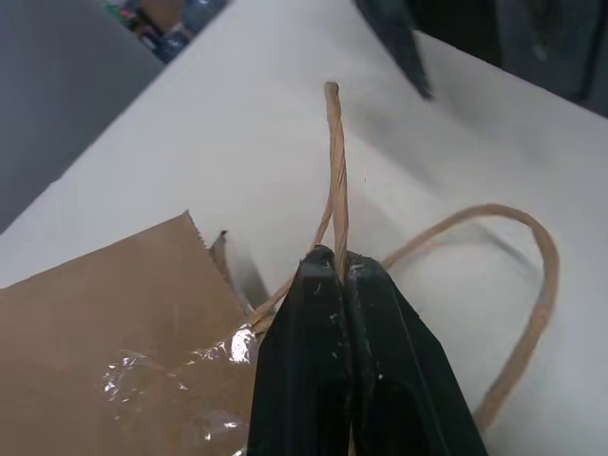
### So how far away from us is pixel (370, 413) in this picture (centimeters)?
5.8

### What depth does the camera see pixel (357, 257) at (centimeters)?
8.6

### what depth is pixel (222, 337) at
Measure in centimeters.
10.7

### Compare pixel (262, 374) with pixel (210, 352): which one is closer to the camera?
pixel (262, 374)

